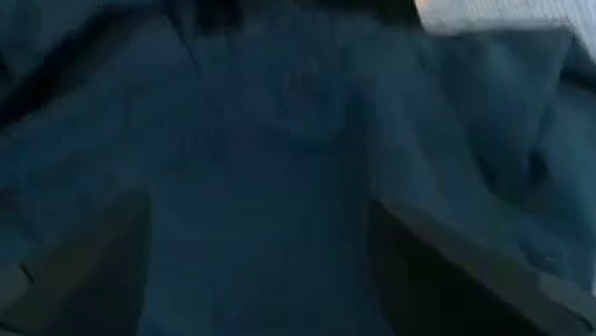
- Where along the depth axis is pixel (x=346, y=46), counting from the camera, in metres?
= 0.217
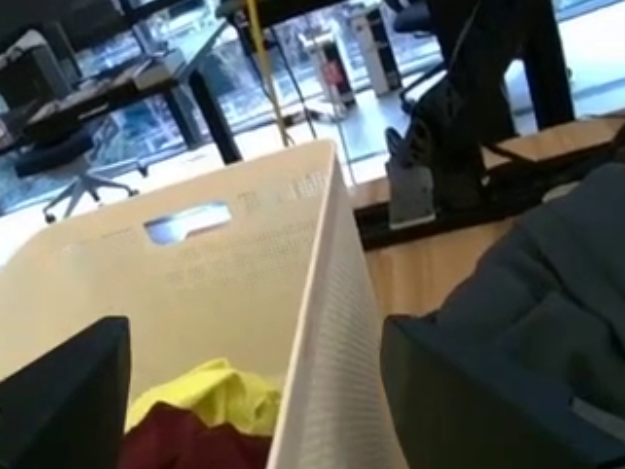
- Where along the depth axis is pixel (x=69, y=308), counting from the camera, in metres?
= 0.555
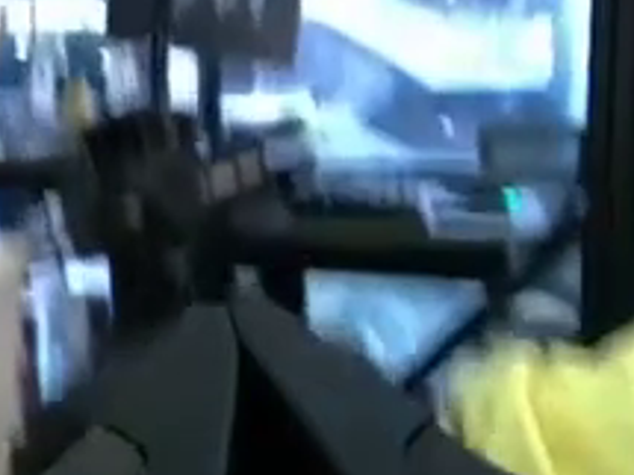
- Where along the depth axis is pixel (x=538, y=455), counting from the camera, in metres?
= 0.374
